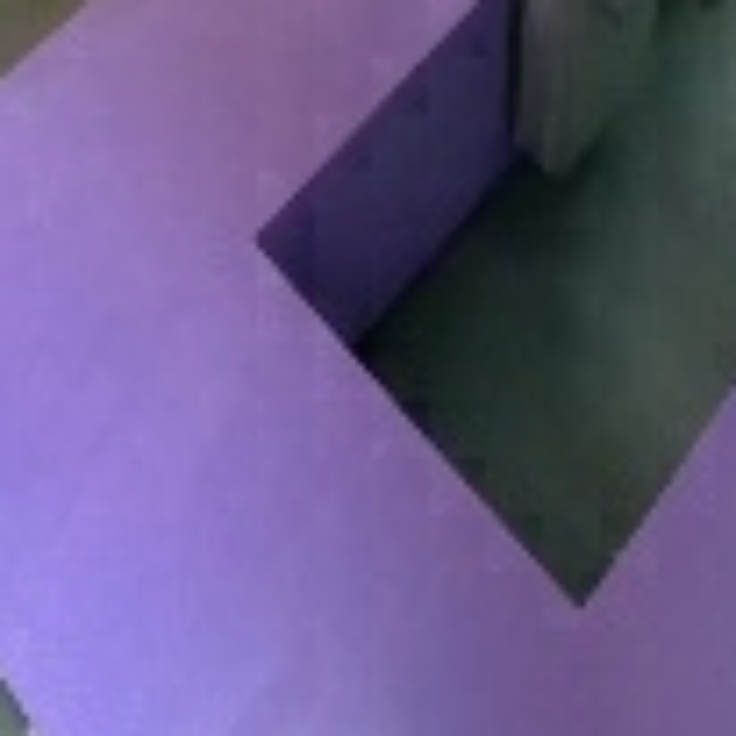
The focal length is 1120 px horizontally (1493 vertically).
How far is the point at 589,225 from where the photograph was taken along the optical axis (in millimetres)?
146

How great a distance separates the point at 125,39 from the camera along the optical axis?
125 mm

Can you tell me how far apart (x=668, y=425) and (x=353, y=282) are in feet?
0.133

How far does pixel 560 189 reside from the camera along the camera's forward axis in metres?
0.148

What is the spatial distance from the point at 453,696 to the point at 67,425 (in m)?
0.041

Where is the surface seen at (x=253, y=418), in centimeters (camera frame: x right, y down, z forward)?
(-1.1, 0.3, 10.6)

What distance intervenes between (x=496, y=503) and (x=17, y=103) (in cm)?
6.4

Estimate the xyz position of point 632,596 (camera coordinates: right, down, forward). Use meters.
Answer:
(0.023, 0.015, 0.099)

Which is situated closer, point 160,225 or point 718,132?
point 160,225

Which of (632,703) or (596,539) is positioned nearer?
(632,703)

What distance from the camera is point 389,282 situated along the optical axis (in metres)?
0.141

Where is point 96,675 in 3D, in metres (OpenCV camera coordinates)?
(-0.023, 0.019, 0.098)

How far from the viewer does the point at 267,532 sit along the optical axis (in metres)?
0.101

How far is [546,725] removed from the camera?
95mm

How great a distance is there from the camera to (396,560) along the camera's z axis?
9.9 cm

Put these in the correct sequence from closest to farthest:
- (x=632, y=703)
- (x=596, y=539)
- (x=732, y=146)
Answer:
(x=632, y=703) < (x=596, y=539) < (x=732, y=146)

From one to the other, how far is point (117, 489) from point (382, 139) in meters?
0.042

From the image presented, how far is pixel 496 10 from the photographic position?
13.1 centimetres

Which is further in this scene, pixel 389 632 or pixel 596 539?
pixel 596 539

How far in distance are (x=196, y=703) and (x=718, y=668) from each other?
0.044 m

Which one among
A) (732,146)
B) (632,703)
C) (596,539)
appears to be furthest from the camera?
(732,146)

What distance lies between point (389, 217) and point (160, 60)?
0.031 metres

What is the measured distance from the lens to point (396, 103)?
4.85 inches
